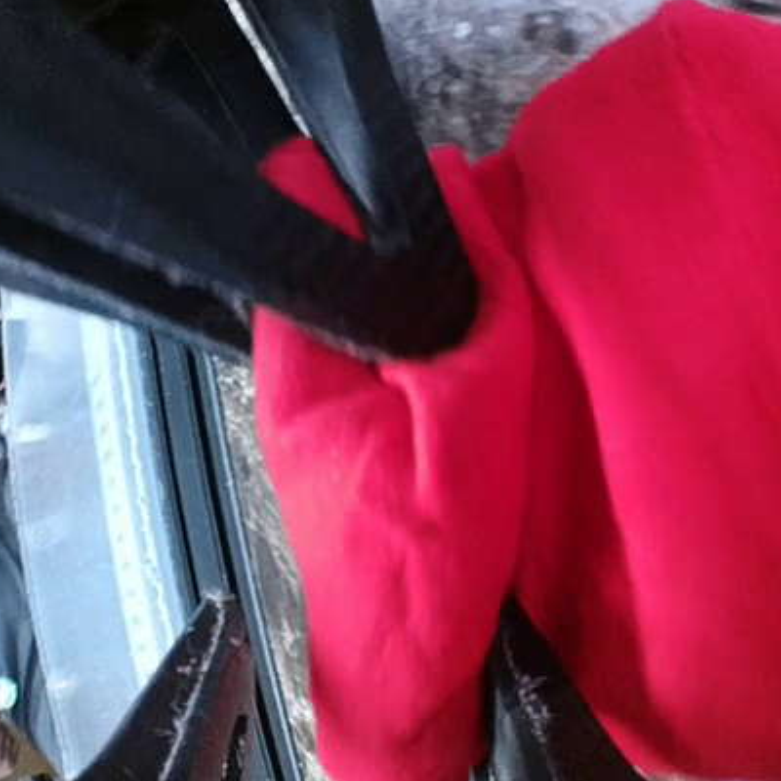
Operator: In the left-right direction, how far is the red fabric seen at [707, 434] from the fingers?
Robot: right: 33 millimeters
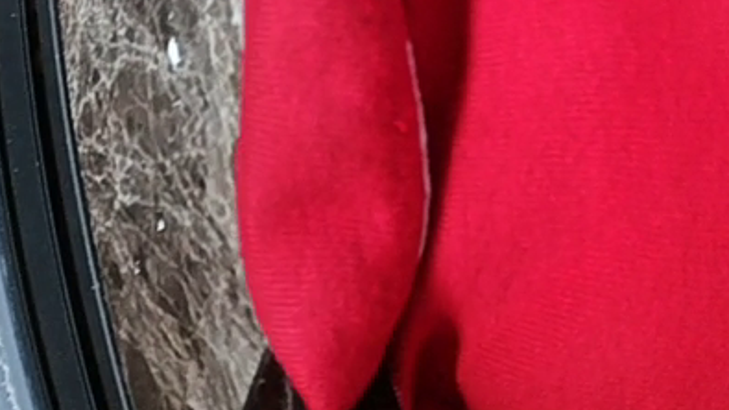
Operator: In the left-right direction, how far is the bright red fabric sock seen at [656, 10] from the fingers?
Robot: right: 33 millimeters
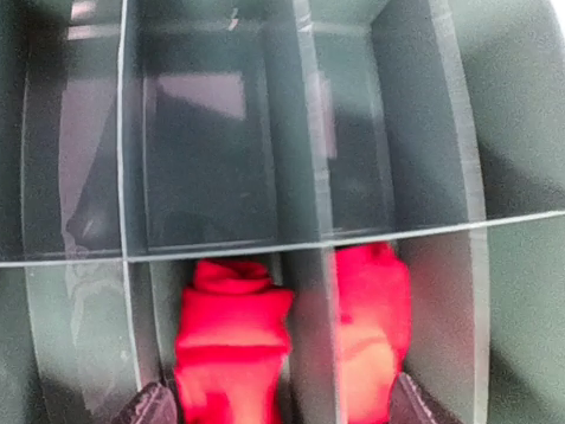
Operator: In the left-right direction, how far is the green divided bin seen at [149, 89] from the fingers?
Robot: left: 60 millimeters
